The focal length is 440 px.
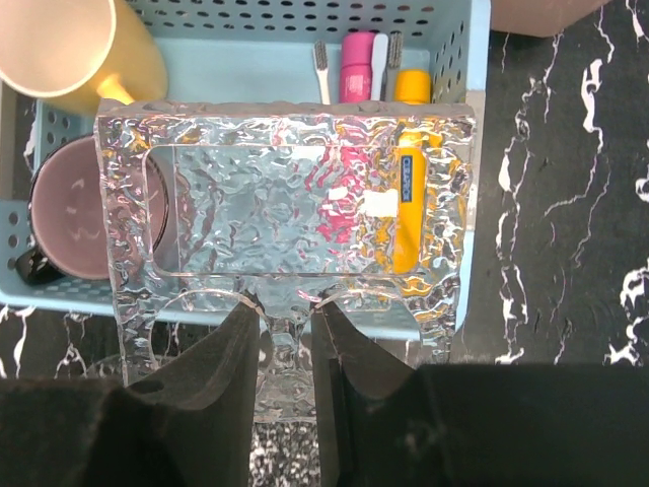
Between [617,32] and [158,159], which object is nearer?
[158,159]

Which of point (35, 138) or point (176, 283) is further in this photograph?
point (35, 138)

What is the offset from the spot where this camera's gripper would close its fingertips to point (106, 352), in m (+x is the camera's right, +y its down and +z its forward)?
(-0.157, 0.069, 0.194)

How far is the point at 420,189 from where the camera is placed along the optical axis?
0.413 ft

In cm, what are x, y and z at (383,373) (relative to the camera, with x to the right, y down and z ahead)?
(1.1, 2.3, 8.0)

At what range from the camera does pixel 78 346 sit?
34.2 cm

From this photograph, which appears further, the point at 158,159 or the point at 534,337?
the point at 534,337

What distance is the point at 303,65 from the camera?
33.3 cm

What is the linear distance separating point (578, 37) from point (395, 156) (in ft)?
0.98

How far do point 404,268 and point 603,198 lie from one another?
0.28 m

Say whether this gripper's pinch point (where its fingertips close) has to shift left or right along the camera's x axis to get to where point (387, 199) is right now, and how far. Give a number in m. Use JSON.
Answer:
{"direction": "right", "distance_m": 0.037}

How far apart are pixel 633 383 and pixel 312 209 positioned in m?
0.10

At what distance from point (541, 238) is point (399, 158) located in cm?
25.9

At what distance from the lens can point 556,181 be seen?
0.34 metres

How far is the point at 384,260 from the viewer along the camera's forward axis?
0.13 meters

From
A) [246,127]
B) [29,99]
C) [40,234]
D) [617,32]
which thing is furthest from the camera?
[617,32]

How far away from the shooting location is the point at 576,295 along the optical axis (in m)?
0.34

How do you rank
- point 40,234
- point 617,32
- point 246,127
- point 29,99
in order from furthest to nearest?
point 617,32 > point 29,99 > point 40,234 > point 246,127

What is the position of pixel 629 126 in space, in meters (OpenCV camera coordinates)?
(0.223, -0.086, 0.337)

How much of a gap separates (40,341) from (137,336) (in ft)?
0.92

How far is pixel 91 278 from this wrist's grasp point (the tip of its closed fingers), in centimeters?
15.8

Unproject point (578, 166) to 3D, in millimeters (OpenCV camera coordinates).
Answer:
(187, -57, 338)

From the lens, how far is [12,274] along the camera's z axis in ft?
0.88

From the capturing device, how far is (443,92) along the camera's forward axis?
0.961 feet

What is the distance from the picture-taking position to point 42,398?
31mm

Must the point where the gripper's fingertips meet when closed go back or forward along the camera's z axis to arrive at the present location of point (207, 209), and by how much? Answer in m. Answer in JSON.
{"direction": "back", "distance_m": 0.023}

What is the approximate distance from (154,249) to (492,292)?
28.0 centimetres
